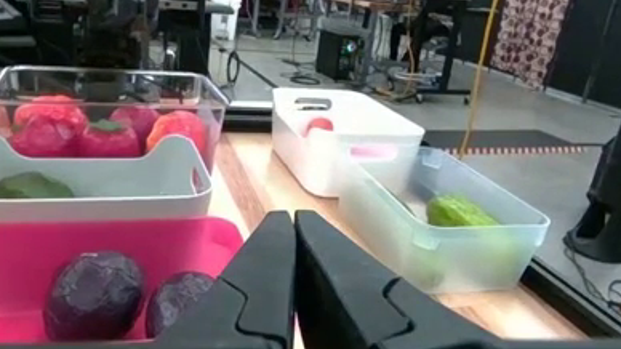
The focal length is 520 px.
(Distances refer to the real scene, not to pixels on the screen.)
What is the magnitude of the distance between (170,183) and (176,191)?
1.1 centimetres

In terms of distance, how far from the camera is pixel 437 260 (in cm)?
44.6

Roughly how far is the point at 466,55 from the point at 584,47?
85.4cm

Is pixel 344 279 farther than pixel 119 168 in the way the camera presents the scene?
No

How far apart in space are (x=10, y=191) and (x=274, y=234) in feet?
1.39

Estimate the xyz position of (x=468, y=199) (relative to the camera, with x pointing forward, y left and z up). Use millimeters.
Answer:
(549, -155, -24)

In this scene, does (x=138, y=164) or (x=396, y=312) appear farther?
(x=138, y=164)

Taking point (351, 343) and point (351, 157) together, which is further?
point (351, 157)

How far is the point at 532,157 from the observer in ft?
11.50

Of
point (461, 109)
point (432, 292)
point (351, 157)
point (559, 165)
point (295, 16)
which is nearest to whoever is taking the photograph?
point (432, 292)

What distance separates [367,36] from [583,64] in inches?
65.92

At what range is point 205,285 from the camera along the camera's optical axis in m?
0.31

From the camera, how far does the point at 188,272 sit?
32.6 cm

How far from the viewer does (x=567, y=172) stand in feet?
11.07

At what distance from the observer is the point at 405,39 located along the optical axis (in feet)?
14.55

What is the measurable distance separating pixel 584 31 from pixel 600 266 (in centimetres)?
249.7

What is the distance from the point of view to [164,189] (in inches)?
19.22

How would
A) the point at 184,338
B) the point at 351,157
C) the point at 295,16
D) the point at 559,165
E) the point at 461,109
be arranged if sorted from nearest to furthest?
the point at 184,338 < the point at 351,157 < the point at 559,165 < the point at 461,109 < the point at 295,16

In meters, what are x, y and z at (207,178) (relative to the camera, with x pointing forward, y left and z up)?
(0.402, 0.082, -0.003)

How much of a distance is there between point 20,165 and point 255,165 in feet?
1.03

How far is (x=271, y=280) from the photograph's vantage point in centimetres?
7.4

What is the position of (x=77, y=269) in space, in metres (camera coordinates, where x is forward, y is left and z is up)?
(0.300, 0.140, -0.057)

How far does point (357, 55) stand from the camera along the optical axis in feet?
13.82
